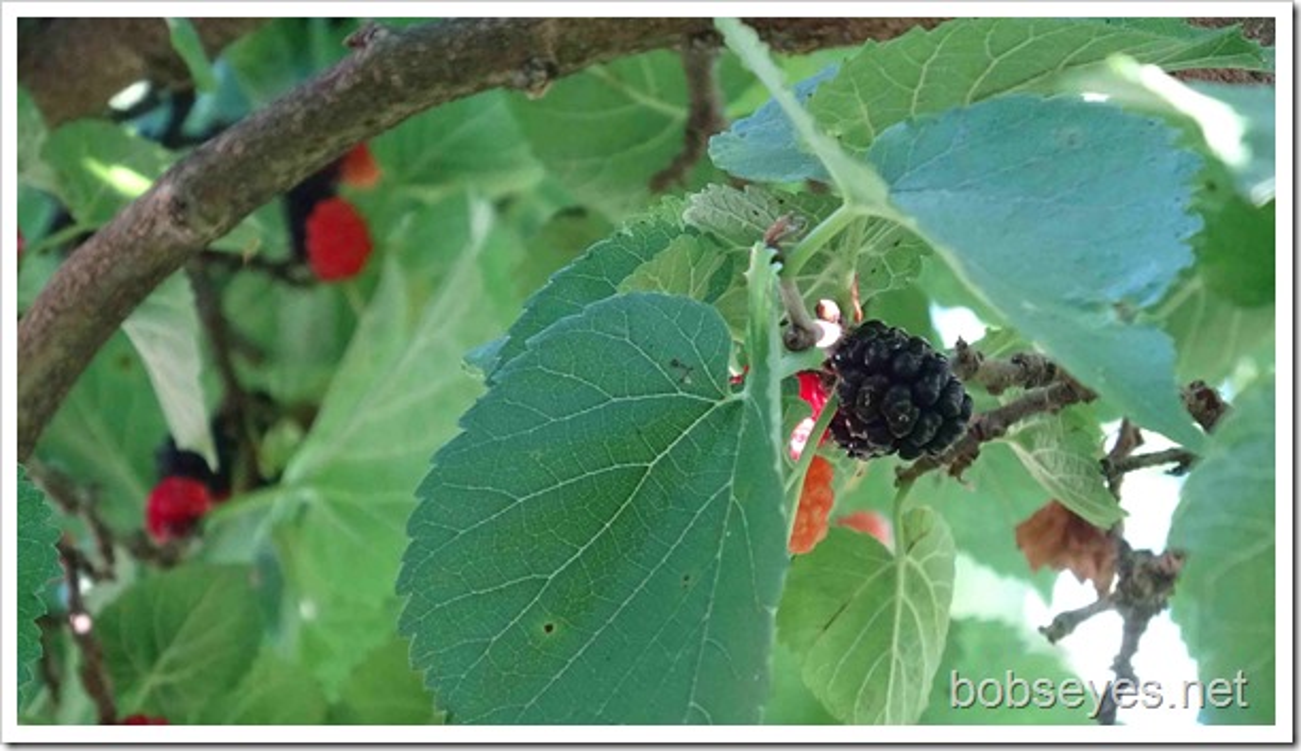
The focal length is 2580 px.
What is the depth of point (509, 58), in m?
0.398
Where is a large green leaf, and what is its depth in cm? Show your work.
Position in the image: (379, 447)
Opposite edges: (298, 656), (477, 201)
Size in pixels = √((477 - 298)² + (656 - 201)²) = 489 px
Physical size ≈ 10.3 cm
Depth = focal length · physical size / size in pixels = 2580 · 10.3 / 489 = 54.3 cm
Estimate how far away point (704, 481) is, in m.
0.312
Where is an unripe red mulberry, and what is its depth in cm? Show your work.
Position in the image: (336, 241)
Opposite edges: (332, 198), (339, 279)
Size in pixels = √((339 - 332)² + (279 - 198)²) = 81 px
Physical size ≈ 1.7 cm
Depth = focal length · physical size / size in pixels = 2580 · 1.7 / 81 = 54.1 cm
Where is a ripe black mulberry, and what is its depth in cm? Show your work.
Position in the image: (896, 394)
Opposite edges: (836, 345), (951, 443)
Size in pixels = √((951 - 836)² + (443 - 345)²) = 151 px
Physical size ≈ 1.9 cm
Depth = focal length · physical size / size in pixels = 2580 · 1.9 / 151 = 32.5 cm
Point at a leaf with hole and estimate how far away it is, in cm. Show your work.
Position in the image: (602, 528)
Opposite edges: (530, 720), (691, 303)
Size in pixels = √((691 - 530)² + (720 - 303)²) = 447 px
Physical size ≈ 5.5 cm
Depth = focal length · physical size / size in pixels = 2580 · 5.5 / 447 = 31.7 cm
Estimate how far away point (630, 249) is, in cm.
32.8
